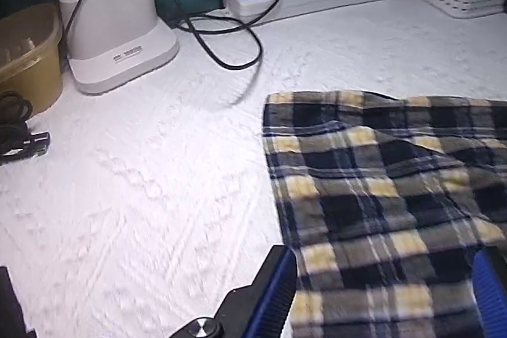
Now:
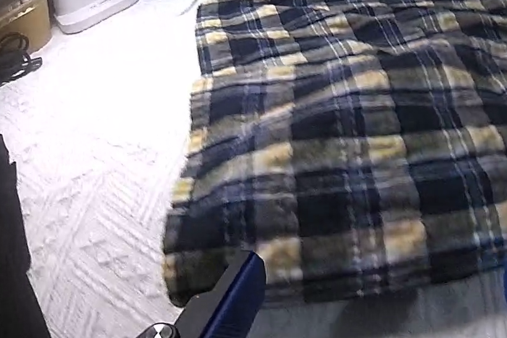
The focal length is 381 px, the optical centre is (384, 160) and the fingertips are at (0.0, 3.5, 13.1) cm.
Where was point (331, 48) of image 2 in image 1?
[455, 229]
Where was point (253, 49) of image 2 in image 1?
[355, 219]
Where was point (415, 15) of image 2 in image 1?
out of view
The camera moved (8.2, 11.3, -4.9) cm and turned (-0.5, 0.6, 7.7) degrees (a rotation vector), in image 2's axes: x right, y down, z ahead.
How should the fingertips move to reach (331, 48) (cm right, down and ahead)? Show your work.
Same point in image 1: (455, 229)
Lens distortion: small
Corrected for the turn = (455, 229) rotated by (0.5, -0.6, -7.7) degrees = (459, 216)
Disparity in y = 216 - 48 = 168 px
Pixels from centre = 216 - 160 = 56 px
Depth = (focal length · move down - pixels from centre · move ahead) / disparity = (381 · 11.3 - 56 · (-4.9)) / 168 = (4305.3 - (-274.4)) / 168 = 4579.7 / 168 = 27.3 cm
Right of the camera ≈ -3.9 cm
Down from the camera ≈ -8.4 cm
From the fingertips = (right, down, depth) - fingertips = (-3.9, -8.4, 27.3) - (0.0, 3.5, 13.1) = (-3.9, -11.9, 14.2) cm
If I closed now, would that point be between the fingertips? no
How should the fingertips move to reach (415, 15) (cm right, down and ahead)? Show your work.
Same point in image 1: out of view, so can't triangulate
Depth ≈ 30.7 cm
Right of the camera ≈ 2.7 cm
Down from the camera ≈ -12.3 cm
From the fingertips = (right, down, depth) - fingertips = (2.7, -12.3, 30.7) - (0.0, 3.5, 13.1) = (2.7, -15.8, 17.6) cm
If I closed now, would that point be between the fingertips? no
